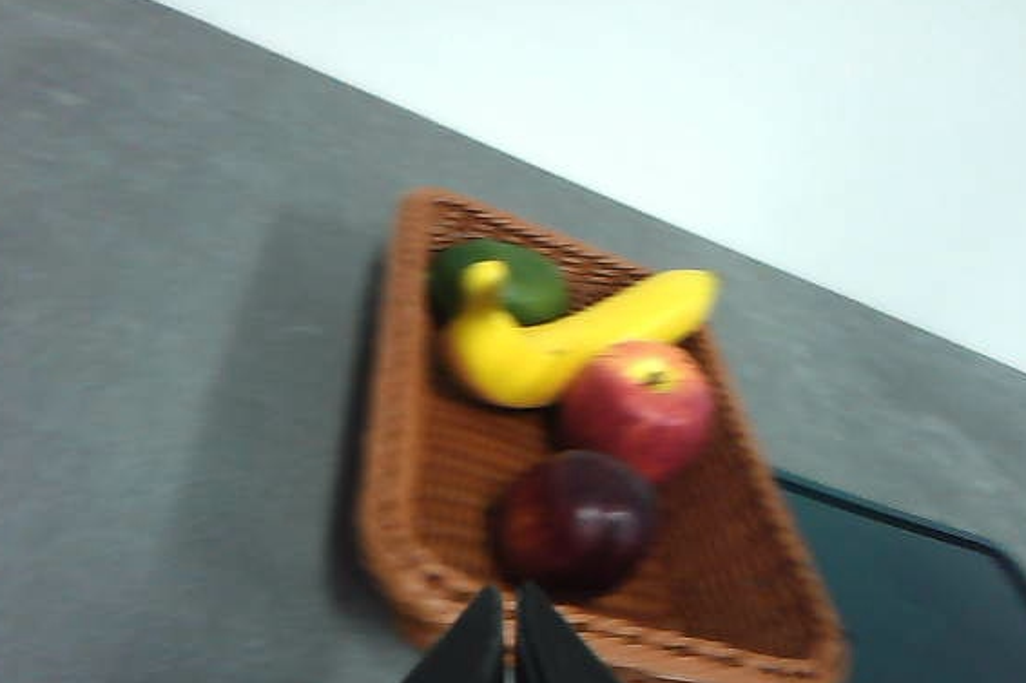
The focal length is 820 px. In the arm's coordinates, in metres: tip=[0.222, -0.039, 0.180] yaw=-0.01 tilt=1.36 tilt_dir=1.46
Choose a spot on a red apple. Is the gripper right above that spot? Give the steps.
Red apple: at (637, 403)
Where the gripper would land: below the picture
Gap right in the picture ≈ 0.097 m
Gap up in the picture ≈ 0.226 m
Picture right, in the arm's axes = (cos(yaw), sin(yaw)) = (cos(-0.01), sin(-0.01)) = (1.000, -0.010)
Picture up, in the arm's axes = (-sin(yaw), cos(yaw)) = (0.010, 1.000)
Move = gap right * picture right + gap up * picture up = 0.097 * (1.000, -0.010) + 0.226 * (0.010, 1.000) = (0.099, 0.225) m
Target = tip + move = (0.222, -0.039) + (0.099, 0.225) = (0.321, 0.186) m
Distance to move = sqrt(0.099^2 + 0.225^2) = 0.246 m
Lined up (within 0.02 m)? 0.246 >= 0.02, so no
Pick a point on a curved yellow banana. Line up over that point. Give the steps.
Curved yellow banana: at (559, 341)
Where the gripper would land: below the picture
Gap right in the picture ≈ 0.066 m
Gap up in the picture ≈ 0.280 m
Picture right, in the arm's axes = (cos(yaw), sin(yaw)) = (cos(-0.01), sin(-0.01)) = (1.000, -0.010)
Picture up, in the arm's axes = (-sin(yaw), cos(yaw)) = (0.010, 1.000)
Move = gap right * picture right + gap up * picture up = 0.066 * (1.000, -0.010) + 0.280 * (0.010, 1.000) = (0.069, 0.279) m
Target = tip + move = (0.222, -0.039) + (0.069, 0.279) = (0.291, 0.240) m
Distance to move = sqrt(0.069^2 + 0.279^2) = 0.287 m
Lined up to begin with (within 0.02 m)? 0.287 >= 0.02, so no
